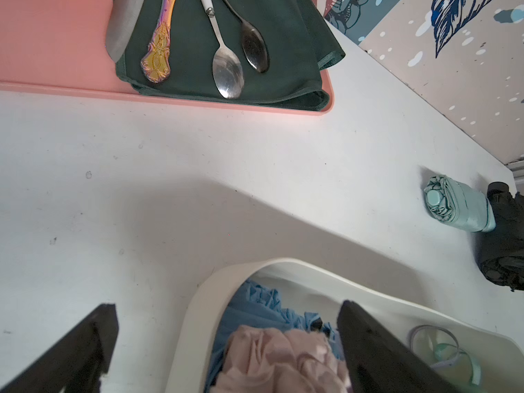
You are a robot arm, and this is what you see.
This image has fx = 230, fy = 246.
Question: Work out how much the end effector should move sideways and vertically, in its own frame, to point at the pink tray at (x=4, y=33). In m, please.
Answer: To center the pink tray at (x=4, y=33) on the tool axis, the gripper moves 0.167 m left and 0.101 m up.

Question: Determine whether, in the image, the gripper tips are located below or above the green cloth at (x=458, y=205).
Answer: The gripper tips appear below the green cloth at (x=458, y=205) in the image.

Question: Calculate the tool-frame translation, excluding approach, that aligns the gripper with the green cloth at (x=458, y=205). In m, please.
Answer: It's 0.334 m right and 0.096 m down in the gripper's frame.

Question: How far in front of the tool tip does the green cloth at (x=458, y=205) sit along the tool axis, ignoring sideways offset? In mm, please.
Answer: 224 mm along the approach axis.

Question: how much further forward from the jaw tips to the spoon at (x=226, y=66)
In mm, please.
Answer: 208 mm in the pointing direction.

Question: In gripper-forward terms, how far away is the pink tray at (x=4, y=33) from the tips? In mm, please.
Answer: Roughly 139 mm ahead of the tips.

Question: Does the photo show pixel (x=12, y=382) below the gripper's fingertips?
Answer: Yes.

